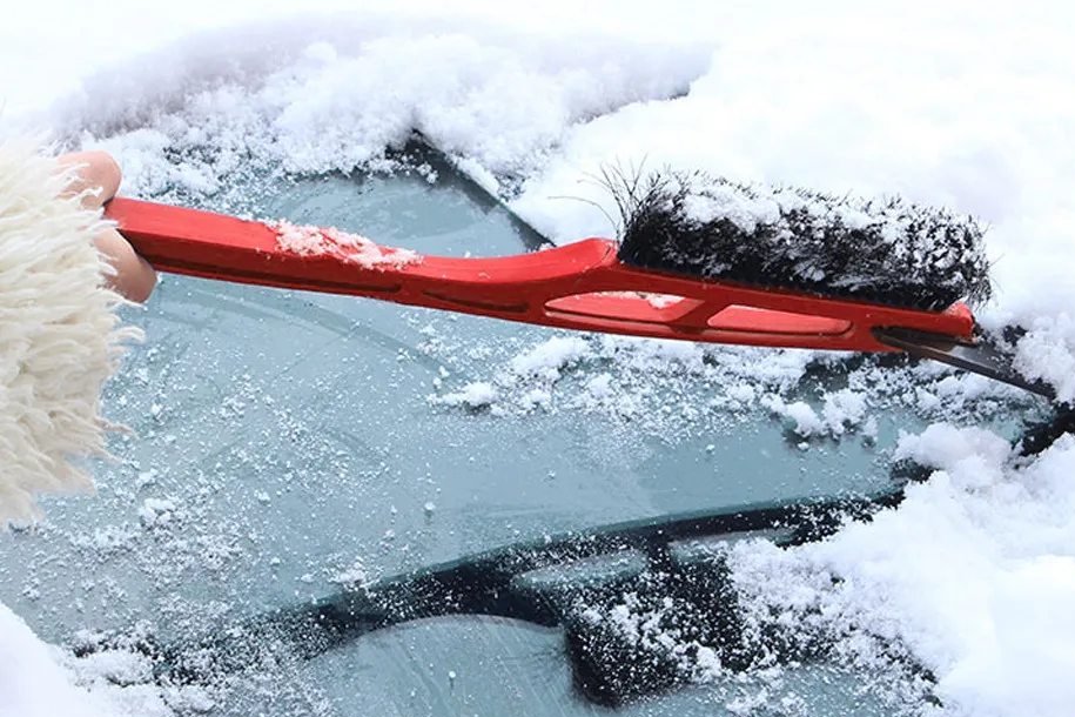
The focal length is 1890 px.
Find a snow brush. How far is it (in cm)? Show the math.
Location: (649, 274)
Endpoints: (121, 230), (988, 288)
Span in the image = √((988 - 121)² + (288 - 230)²) = 869 px
True span ≈ 42.8 cm
Distance = focal length × true span / span in the image = 1890 × 42.8 / 869 = 93.1 cm
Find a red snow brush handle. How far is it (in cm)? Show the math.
Location: (522, 282)
Endpoints: (119, 228), (967, 336)
Span in the image = √((967 - 119)² + (336 - 228)²) = 855 px
True span ≈ 42.2 cm
Distance = focal length × true span / span in the image = 1890 × 42.2 / 855 = 93.3 cm
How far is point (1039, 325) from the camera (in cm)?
102.7
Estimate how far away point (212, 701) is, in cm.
88.6
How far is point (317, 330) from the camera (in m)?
1.053
